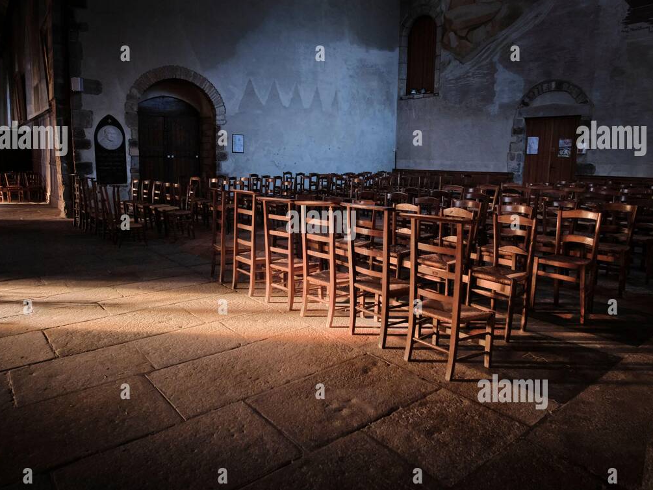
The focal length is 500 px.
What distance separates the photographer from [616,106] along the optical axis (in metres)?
9.96

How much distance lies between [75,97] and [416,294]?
27.9 ft

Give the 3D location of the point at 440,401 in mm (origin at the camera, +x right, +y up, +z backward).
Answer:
(575, -785, -2489)

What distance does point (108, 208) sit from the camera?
6696mm

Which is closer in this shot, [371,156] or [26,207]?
[26,207]

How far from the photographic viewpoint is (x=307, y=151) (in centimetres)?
1226

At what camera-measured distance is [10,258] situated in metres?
5.71

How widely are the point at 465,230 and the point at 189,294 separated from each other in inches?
98.0

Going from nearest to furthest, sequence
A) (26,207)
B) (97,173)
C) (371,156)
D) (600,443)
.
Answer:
(600,443), (97,173), (26,207), (371,156)

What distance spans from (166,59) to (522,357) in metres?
9.38

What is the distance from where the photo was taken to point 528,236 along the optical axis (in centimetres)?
362

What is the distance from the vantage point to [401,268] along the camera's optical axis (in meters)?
4.05

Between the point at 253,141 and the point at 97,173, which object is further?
the point at 253,141

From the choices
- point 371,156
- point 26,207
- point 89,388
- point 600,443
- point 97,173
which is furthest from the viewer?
point 371,156

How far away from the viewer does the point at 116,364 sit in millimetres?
2841

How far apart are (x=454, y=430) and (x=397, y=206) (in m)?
2.12

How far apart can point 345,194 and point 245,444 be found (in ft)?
19.7

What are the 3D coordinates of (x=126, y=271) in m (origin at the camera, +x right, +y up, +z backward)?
(-2.09, -0.28, -5.16)

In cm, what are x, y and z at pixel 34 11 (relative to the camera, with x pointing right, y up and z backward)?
(-640, 511, -1090)

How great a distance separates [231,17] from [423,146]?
5815 mm

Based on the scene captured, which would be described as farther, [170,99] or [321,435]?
[170,99]

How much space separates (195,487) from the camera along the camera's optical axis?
180 centimetres

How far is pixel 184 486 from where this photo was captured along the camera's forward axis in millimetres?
1807
